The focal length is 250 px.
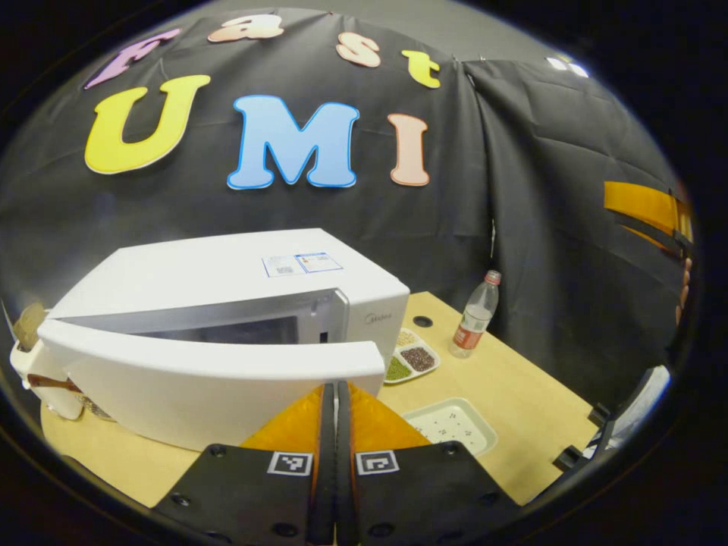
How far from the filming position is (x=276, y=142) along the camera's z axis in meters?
0.49

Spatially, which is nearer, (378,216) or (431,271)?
(378,216)

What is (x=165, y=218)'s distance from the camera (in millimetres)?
408

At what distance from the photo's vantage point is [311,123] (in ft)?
1.68

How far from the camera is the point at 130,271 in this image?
0.20 metres

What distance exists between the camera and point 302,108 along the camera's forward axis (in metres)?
0.49

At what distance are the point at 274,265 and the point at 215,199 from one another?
361 mm

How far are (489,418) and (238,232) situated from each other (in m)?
0.73

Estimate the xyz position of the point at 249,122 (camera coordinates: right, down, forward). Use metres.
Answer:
(-0.263, -0.422, 0.431)

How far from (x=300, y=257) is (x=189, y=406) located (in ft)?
0.78

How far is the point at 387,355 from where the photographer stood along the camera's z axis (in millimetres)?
302

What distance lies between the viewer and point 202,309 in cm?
17.2

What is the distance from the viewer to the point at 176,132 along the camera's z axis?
34.0cm

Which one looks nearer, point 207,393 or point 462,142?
point 207,393

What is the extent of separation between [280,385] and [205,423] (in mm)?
98

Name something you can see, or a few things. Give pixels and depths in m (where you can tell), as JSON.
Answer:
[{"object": "microwave", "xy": [244, 303], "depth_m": 0.194}, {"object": "table", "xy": [517, 394], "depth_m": 0.391}, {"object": "clear plastic bottle", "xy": [475, 315]}]

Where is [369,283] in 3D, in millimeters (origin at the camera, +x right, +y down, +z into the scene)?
(6, 13, 258)

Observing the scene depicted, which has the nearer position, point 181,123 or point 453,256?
point 181,123
